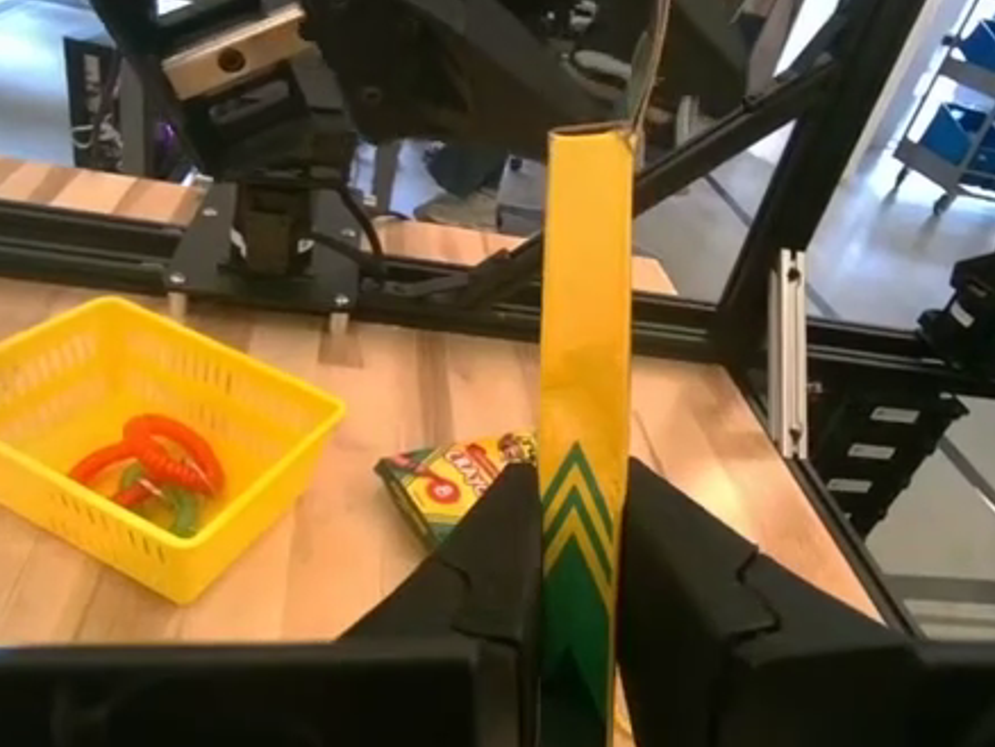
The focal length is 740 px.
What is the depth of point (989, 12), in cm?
378.9
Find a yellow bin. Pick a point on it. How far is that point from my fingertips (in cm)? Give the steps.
Where the fingertips would meet: pixel (577, 494), depth ≈ 11.0 cm
Yellow bin: pixel (32, 403), depth ≈ 36.0 cm
Ahead = object depth − fingertip depth = 36.0 − 11.0 = 25.0 cm
Right of the fingertips ≈ -24.5 cm
Down from the fingertips ≈ -0.1 cm
Distance = √(ahead² + right² + down²) = √(25.0² + (-24.5)² + (-0.1)²) = 35.0 cm
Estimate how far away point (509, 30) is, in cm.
14.6
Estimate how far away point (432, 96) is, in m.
0.176
